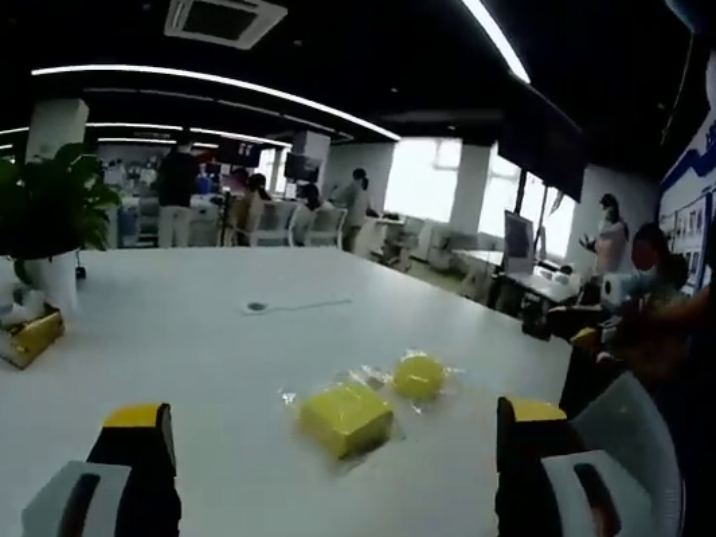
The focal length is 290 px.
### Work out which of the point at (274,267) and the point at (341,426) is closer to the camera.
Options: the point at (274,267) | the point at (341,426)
the point at (341,426)

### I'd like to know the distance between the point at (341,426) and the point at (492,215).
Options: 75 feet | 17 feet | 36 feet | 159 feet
17 feet

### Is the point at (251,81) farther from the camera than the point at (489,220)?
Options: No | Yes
No

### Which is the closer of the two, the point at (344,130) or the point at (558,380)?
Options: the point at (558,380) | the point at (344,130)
the point at (558,380)

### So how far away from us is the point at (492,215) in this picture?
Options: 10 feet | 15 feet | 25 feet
15 feet

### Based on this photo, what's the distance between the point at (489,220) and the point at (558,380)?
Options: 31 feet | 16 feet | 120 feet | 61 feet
16 feet

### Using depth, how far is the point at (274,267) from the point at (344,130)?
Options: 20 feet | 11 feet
20 feet

